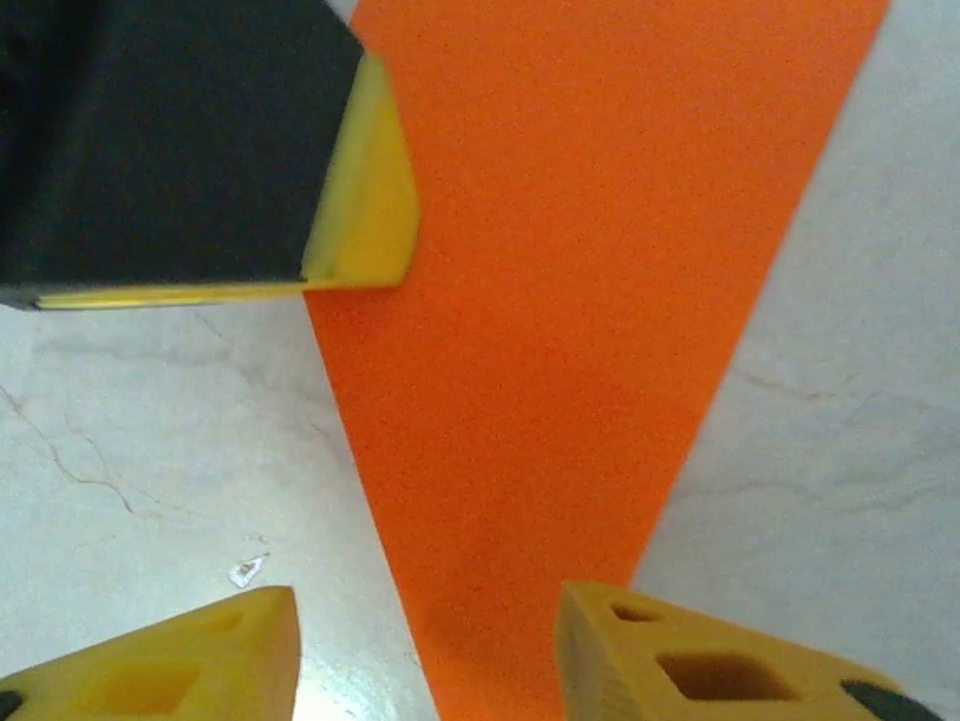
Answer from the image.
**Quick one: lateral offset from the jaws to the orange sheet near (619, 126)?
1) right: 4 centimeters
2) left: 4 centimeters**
1)

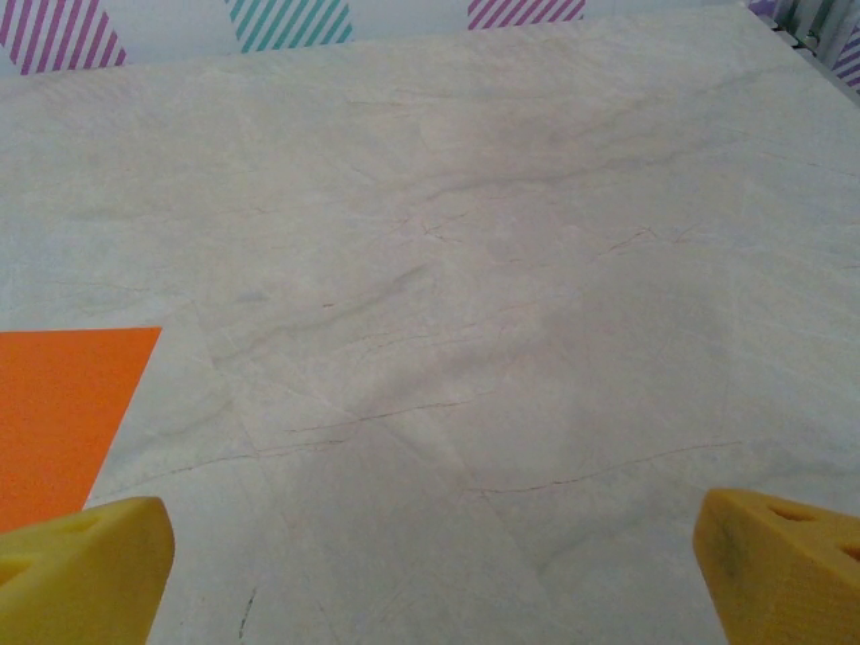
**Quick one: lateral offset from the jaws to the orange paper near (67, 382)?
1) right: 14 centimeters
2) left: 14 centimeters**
2)

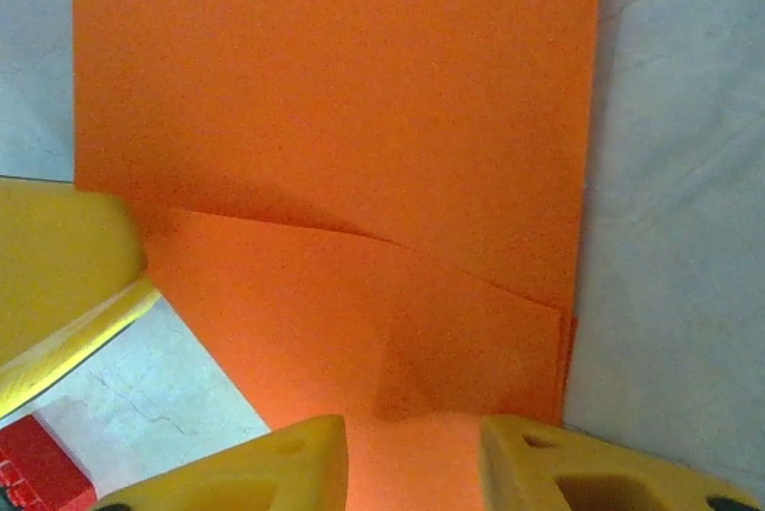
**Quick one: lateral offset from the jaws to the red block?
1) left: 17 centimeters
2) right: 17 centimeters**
1)

